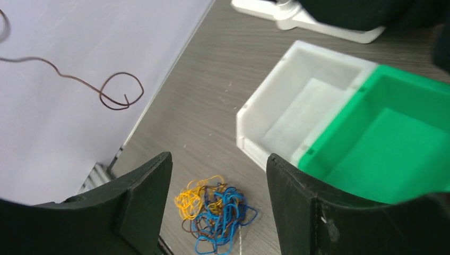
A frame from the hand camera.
The white bin at (313, 82) — left of the gripper or not? Yes or no?
Answer: no
Is the green box at (379, 154) positioned to the left or right of the gripper in this frame?
Answer: right
What's the forward offset of the green box at (379, 154) from the fingertips along the tool axis?
Answer: 0.076 m
How far forward of the tool tip is the white bin at (313, 82), along the tool axis?
Answer: 0.221 m
